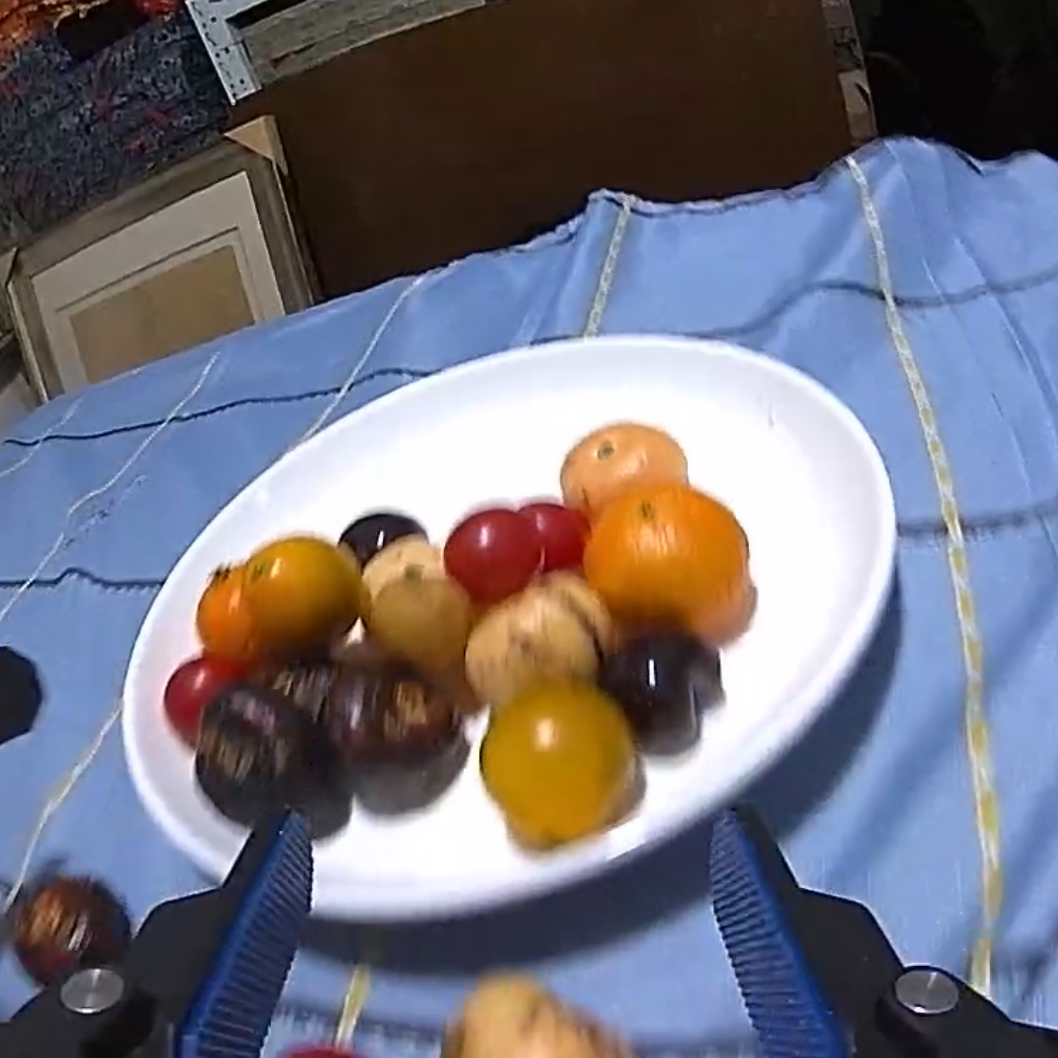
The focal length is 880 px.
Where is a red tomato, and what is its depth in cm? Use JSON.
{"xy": [489, 552], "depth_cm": 25.0}
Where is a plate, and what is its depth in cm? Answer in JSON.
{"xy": [489, 430], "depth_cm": 36.6}
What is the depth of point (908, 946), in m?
0.168
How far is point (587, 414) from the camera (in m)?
0.352
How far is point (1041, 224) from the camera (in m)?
0.383
